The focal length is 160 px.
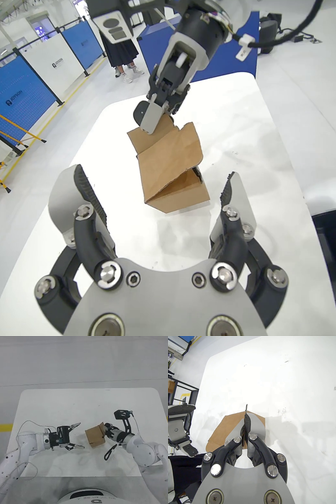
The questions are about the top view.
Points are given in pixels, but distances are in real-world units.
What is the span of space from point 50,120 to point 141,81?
6.017 feet

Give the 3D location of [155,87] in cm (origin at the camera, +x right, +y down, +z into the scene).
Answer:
(-1.5, -9.7, 18.8)

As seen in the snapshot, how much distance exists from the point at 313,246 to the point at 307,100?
1590 millimetres

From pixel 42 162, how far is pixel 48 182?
505mm

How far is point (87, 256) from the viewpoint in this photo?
6.4cm

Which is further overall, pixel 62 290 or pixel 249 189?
pixel 249 189

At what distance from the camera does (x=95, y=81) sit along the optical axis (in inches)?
132.59

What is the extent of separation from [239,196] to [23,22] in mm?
6322

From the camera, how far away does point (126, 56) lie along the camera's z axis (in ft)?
7.706

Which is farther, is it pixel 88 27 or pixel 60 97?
pixel 88 27

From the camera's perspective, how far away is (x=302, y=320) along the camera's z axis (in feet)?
0.516

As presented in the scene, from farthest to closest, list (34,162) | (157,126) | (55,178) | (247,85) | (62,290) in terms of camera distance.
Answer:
1. (34,162)
2. (55,178)
3. (247,85)
4. (157,126)
5. (62,290)

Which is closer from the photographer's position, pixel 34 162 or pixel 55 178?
pixel 55 178

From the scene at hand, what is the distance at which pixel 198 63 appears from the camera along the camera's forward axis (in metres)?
0.177

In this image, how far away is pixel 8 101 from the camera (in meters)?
2.232

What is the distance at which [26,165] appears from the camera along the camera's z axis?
6.689 feet

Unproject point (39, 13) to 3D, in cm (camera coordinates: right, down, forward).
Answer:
(-350.4, -423.8, 372.7)

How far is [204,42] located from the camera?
0.173 m

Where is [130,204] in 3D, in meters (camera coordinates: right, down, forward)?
(-0.081, 0.079, 0.334)

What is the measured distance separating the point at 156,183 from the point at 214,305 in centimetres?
15.0

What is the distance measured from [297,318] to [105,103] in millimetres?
2813

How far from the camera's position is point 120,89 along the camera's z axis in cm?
260.3

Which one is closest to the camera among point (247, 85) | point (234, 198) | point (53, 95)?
point (234, 198)
